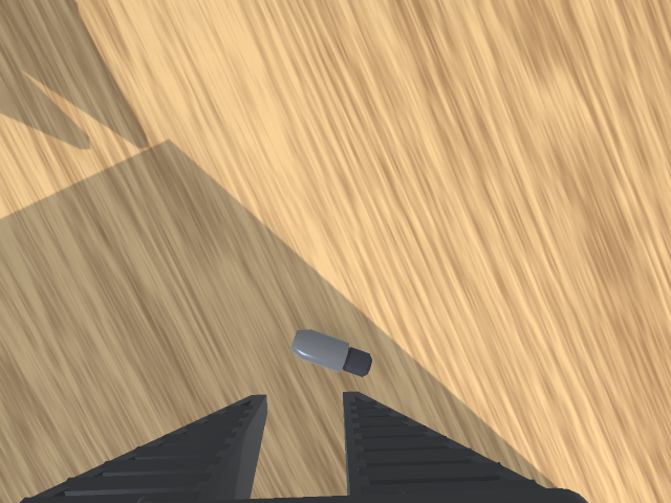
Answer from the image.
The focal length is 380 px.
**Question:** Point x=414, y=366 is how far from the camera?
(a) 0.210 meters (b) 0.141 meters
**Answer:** a

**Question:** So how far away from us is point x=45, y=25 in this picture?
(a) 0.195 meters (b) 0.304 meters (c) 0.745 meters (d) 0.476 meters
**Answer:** a

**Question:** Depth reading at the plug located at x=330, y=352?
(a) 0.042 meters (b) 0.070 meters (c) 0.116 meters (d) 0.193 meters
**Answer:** d

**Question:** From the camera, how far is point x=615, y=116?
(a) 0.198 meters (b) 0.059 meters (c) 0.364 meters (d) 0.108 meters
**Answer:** a

